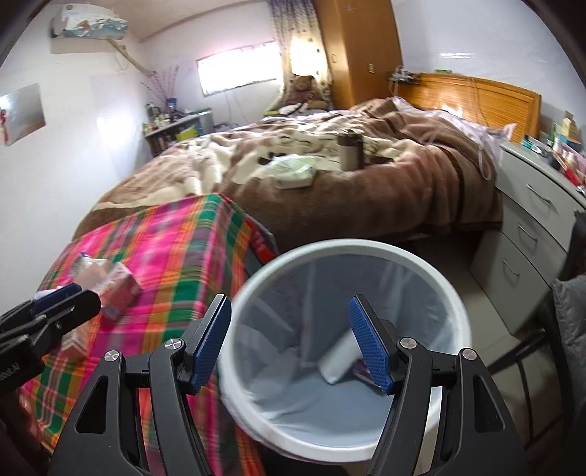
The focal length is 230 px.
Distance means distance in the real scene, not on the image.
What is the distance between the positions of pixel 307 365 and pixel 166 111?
9.572 feet

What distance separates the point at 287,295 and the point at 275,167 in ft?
1.366

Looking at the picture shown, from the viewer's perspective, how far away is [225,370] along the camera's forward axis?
6.65 inches

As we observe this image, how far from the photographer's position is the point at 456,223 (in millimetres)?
586

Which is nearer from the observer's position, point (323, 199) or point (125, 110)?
point (323, 199)

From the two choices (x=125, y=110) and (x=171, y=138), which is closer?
(x=125, y=110)

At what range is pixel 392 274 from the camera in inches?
10.16

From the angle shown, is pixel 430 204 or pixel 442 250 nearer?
pixel 430 204

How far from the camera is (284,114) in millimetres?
2014

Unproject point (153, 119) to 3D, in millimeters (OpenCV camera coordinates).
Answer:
(-1547, -1435, 1987)

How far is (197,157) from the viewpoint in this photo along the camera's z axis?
973 mm

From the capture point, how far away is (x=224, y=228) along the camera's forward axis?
42.2cm

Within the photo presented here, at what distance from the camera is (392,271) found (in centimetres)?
25.6

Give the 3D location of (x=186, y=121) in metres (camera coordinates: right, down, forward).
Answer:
(-1.099, -1.336, 2.026)

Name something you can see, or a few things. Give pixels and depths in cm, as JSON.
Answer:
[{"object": "white bin", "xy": [366, 253], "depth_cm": 26.6}]

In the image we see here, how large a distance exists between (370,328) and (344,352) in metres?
0.232

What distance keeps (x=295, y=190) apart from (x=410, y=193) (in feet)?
1.026

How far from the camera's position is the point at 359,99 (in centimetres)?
157.5
